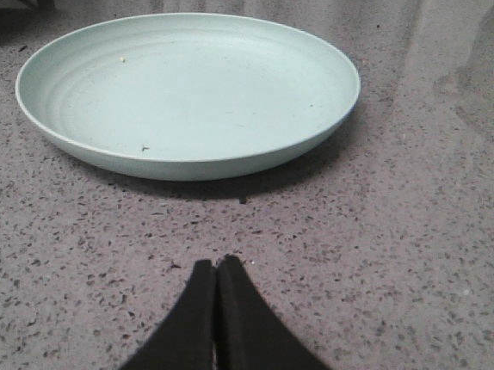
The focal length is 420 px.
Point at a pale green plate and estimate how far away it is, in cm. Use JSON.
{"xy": [188, 89], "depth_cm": 28.8}
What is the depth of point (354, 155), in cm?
23.7
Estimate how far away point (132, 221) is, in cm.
19.1
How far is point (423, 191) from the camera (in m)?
0.213
